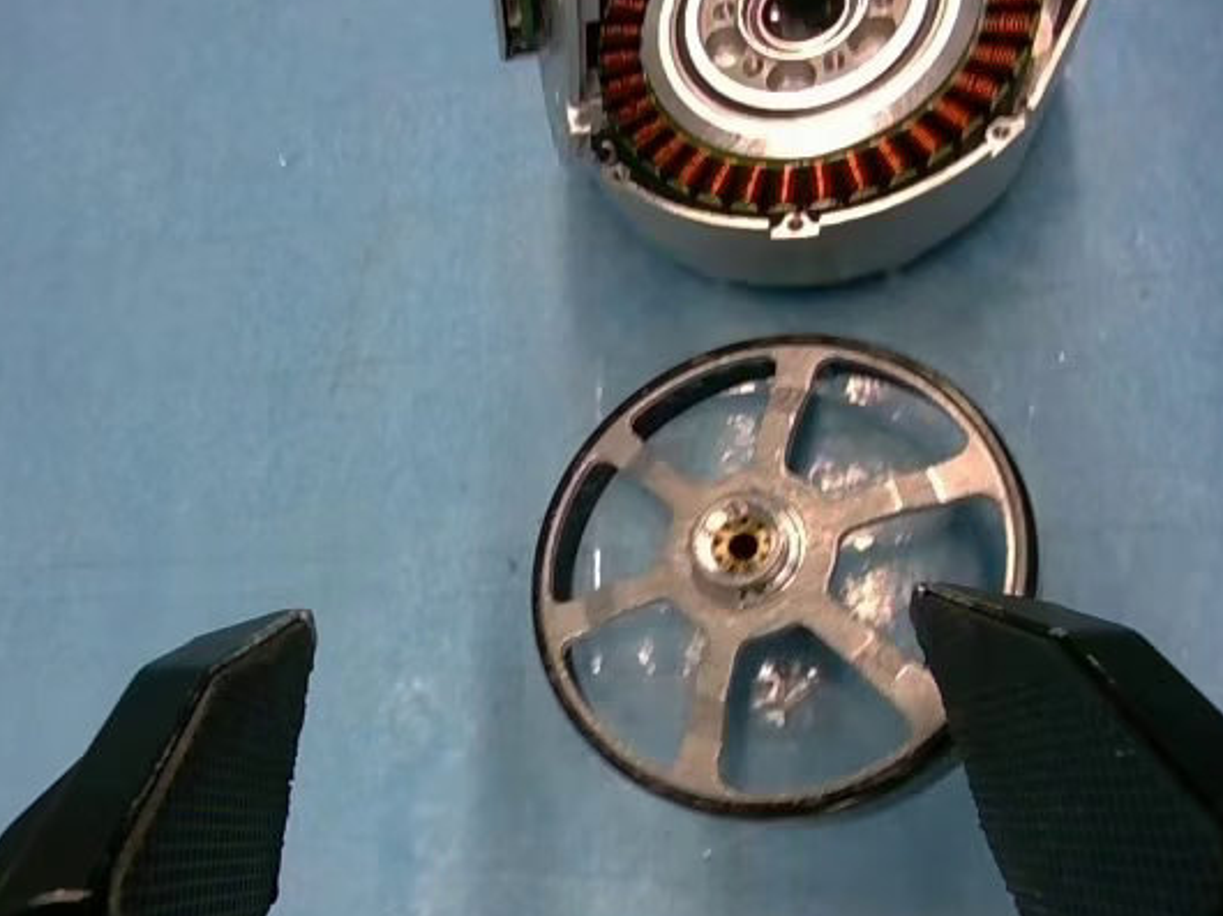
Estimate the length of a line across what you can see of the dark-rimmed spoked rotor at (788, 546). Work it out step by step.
Real span: about 8.4 cm
Edges: (647, 786), (901, 357)
Span in the image = sqrt((901 - 647)^2 + (786 - 357)^2) = 499 px
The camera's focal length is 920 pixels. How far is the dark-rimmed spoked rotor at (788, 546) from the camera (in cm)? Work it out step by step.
Distance from the camera = focal length * real span / span in the image = 920 * 8.4 / 499 = 15.5 cm
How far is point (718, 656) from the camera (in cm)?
14.7
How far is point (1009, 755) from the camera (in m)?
0.09
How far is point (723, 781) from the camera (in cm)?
15.0
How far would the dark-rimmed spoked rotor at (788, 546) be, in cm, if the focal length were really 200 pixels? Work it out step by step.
Distance from the camera = focal length * real span / span in the image = 200 * 8.4 / 499 = 3.4 cm
